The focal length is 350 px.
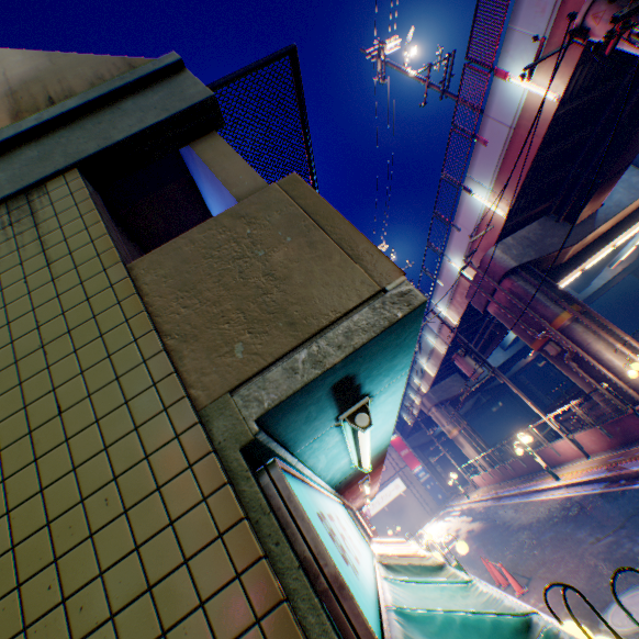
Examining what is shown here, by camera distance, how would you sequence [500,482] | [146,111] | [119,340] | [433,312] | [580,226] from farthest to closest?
[500,482]
[433,312]
[580,226]
[146,111]
[119,340]

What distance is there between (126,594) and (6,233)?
7.47 feet

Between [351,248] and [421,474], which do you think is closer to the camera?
[351,248]

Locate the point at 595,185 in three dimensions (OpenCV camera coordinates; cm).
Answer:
(1173, -574, 1509)

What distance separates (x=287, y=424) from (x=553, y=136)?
16280 millimetres

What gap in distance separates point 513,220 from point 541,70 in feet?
21.8

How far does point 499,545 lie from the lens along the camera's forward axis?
15.4 metres

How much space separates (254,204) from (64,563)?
1.89 metres

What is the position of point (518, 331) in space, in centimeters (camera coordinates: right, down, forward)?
(1009, 56, 1802)

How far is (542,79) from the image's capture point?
36.9ft

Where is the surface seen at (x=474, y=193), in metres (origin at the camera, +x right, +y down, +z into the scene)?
(7.14, -5.81, 16.23)

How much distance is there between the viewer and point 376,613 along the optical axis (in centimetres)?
159

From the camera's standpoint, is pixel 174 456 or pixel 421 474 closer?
pixel 174 456

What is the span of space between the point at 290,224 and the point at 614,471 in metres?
16.1

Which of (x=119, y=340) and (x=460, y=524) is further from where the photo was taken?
(x=460, y=524)

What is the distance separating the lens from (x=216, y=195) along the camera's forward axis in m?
3.09

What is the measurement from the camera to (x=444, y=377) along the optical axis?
3644cm

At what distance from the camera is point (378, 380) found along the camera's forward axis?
7.19 ft

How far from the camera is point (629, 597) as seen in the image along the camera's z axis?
7.03 metres

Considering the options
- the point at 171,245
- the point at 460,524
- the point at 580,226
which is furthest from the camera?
the point at 460,524

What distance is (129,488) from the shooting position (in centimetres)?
137

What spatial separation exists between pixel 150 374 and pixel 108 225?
4.02 ft

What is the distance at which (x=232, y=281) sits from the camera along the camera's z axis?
1866mm
